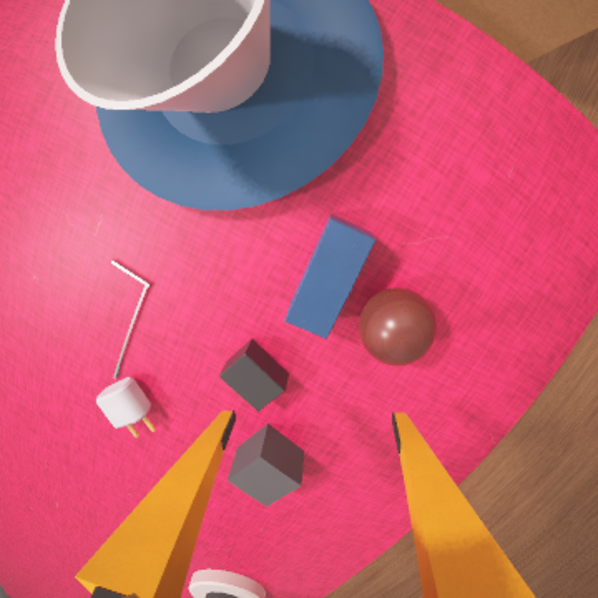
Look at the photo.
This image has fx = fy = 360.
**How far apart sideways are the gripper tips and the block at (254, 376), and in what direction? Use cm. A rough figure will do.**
With respect to the gripper tips, the lateral displacement of the block at (254, 376) is 4 cm left.

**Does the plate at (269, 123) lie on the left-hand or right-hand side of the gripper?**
Relative to the end effector, the plate at (269, 123) falls on the left.

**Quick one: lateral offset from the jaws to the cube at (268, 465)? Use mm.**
The horizontal offset in the image from the tool tip to the cube at (268, 465) is 33 mm left.

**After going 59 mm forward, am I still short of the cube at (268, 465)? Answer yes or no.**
No.

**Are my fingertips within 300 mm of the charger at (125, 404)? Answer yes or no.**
Yes.

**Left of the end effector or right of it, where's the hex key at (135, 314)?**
Aligning the TCP with the hex key at (135, 314) requires a shift to the left.

